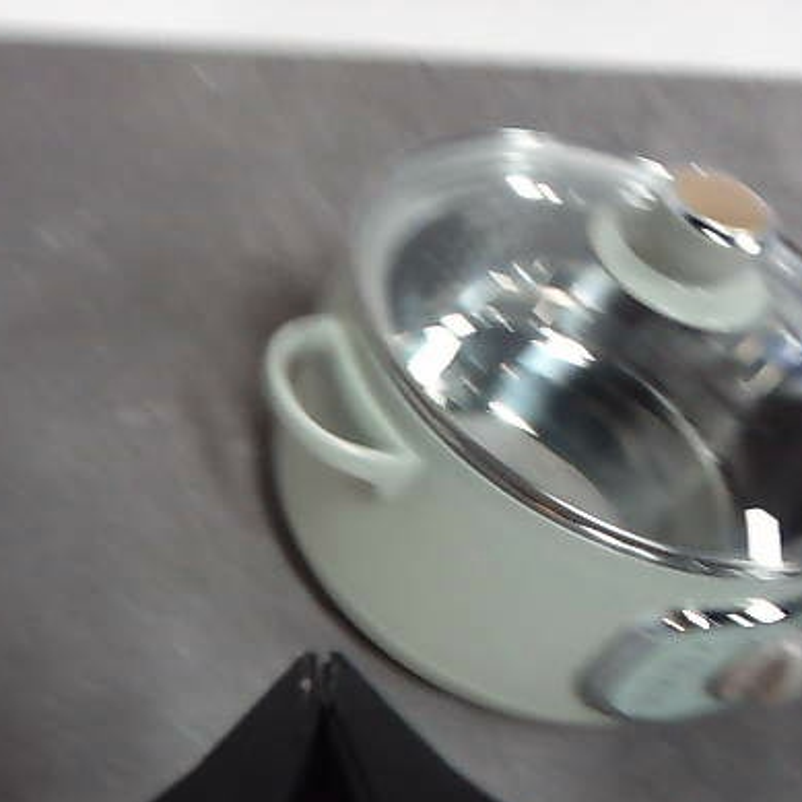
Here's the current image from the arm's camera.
**Question:** Distance between end-effector fingertips and the pot @ (596, 448)? Report lengths in centimetres. A rough figure will do.
**Answer:** 38

**Question:** How far forward along the gripper's pointing direction does the lid @ (563, 359) sit relative to the gripper's fingertips? Report lengths in centimetres. A rough figure will do.
**Answer:** 34

**Question:** Could you work out how far sideways the hand needs to shift to line up with the lid @ (563, 359)? Report lengths in centimetres. A rough figure will do.
**Answer:** right: 12

